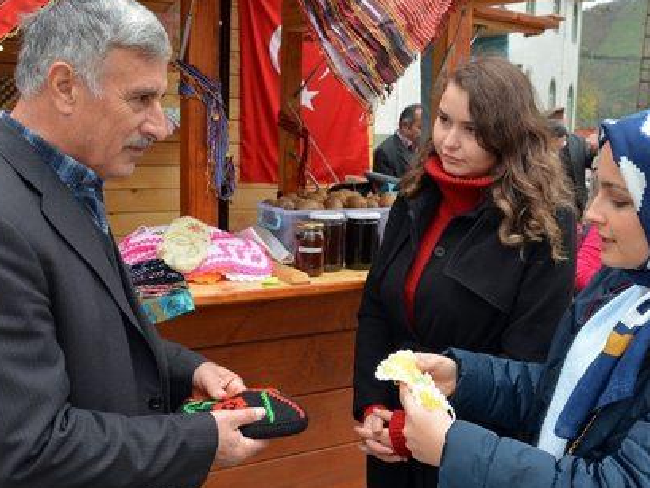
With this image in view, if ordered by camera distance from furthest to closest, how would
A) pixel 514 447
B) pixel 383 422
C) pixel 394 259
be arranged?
1. pixel 394 259
2. pixel 383 422
3. pixel 514 447

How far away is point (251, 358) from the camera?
10.5 ft

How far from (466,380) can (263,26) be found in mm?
3885

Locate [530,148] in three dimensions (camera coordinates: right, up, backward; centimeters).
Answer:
(61, 28, -237)

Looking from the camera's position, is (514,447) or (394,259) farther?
(394,259)

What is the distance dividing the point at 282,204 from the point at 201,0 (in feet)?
2.98

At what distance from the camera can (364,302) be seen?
2.66 m

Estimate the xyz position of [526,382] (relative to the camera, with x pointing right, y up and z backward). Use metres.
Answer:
(0.52, -0.35, -2.01)

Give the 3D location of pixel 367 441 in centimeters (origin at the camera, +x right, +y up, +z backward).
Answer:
(11, -52, -208)

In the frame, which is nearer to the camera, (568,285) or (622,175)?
(622,175)

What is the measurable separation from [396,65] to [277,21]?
2.42 m

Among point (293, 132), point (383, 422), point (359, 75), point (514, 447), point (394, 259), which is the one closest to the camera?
point (514, 447)

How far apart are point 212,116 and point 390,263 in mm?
1245

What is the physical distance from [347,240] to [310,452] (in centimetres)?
93

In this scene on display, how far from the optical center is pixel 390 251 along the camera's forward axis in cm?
255

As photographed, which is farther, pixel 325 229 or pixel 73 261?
pixel 325 229

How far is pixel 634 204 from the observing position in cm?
144

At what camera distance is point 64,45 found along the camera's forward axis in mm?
1553

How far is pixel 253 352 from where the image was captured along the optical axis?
10.5 feet

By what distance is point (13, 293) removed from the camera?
1.40 meters

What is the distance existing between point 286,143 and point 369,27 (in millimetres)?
1593

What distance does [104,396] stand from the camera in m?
1.58

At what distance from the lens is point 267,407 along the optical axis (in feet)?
5.98
